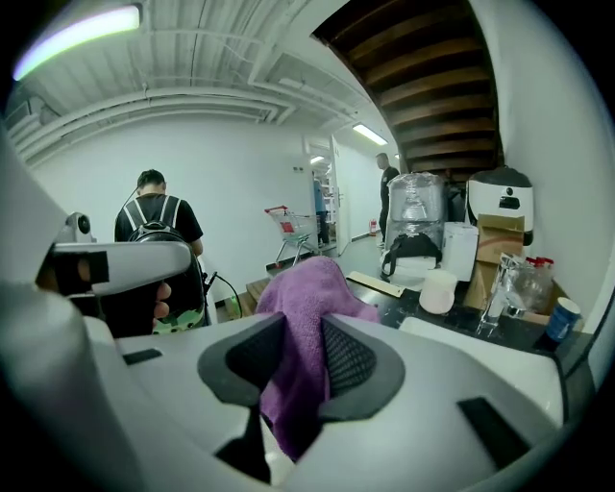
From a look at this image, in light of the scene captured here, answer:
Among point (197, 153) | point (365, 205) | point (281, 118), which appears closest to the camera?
point (197, 153)

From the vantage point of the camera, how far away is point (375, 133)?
7.430 feet

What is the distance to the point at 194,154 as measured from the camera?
1305mm

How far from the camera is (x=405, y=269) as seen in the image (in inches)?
33.78

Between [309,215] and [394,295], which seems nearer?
[394,295]

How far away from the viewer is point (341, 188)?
2803mm

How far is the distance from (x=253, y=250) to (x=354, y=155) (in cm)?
295.4

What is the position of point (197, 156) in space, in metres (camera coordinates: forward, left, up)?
(1.331, 1.277, 1.015)

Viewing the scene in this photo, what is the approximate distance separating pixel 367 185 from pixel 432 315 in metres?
3.665

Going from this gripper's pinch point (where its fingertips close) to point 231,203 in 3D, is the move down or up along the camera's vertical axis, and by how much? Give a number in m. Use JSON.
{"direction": "up", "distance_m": 0.538}

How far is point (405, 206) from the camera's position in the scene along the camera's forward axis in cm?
113.5

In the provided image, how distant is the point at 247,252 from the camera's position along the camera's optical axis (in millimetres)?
1872

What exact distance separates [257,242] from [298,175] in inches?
48.38

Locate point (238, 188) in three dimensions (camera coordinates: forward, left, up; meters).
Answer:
(1.702, 0.854, 0.680)

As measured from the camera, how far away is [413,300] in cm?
34.9

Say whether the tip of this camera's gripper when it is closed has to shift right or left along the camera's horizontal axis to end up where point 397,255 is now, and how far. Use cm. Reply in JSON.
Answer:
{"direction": "right", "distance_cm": 63.6}

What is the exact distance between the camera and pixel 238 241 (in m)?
1.786

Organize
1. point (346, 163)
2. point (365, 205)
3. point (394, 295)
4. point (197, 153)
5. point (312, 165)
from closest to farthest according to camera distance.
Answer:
point (394, 295) → point (197, 153) → point (312, 165) → point (346, 163) → point (365, 205)

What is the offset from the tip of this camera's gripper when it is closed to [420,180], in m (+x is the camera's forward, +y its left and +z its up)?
(0.892, -0.989, 0.583)

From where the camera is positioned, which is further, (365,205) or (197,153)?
(365,205)

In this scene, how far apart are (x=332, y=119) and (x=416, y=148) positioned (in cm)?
136.5

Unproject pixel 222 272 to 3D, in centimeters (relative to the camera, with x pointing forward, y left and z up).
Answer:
(169.8, 106.7, -39.1)

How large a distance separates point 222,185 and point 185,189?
436mm

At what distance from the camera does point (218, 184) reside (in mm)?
1545

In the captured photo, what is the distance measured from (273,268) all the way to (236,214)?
92.9 centimetres

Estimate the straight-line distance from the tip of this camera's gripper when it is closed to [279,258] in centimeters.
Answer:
212.0
